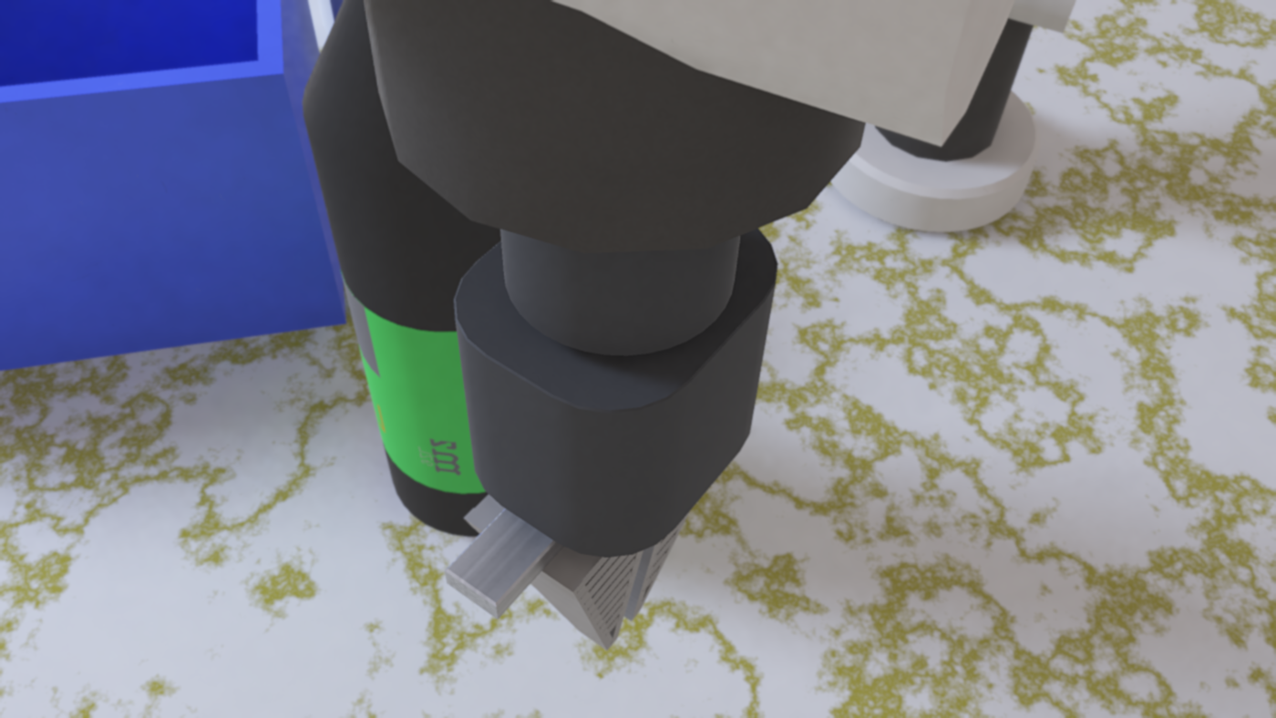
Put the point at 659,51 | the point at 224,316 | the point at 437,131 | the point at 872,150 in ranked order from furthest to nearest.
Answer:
1. the point at 872,150
2. the point at 224,316
3. the point at 437,131
4. the point at 659,51

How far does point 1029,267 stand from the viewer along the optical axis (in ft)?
2.261

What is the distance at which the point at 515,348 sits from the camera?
0.680ft

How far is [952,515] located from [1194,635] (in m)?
0.120

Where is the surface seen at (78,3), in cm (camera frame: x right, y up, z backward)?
(-31.9, 20.3, -67.0)

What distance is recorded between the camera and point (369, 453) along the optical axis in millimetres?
594

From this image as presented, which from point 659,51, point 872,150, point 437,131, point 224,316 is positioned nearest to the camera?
point 659,51

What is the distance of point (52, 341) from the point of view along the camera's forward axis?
60.9 centimetres

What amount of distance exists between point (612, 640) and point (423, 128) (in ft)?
0.605

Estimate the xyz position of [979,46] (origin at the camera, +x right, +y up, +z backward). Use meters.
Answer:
(0.038, 0.035, -0.132)

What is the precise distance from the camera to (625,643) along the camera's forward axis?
53.5cm

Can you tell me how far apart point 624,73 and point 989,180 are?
0.585 m

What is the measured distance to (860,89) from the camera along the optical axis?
12.1cm

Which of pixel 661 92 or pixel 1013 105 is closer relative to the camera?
pixel 661 92

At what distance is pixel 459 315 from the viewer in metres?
0.212

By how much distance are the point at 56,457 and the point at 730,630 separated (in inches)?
13.53

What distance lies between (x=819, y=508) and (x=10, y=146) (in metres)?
0.406

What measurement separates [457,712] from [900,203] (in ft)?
1.249

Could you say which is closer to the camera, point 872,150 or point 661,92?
point 661,92

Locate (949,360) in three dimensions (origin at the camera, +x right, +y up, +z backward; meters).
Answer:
(0.170, -0.001, -0.644)

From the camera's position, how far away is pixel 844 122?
16.5 centimetres

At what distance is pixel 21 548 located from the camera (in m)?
0.554

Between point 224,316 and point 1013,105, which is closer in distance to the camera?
point 224,316
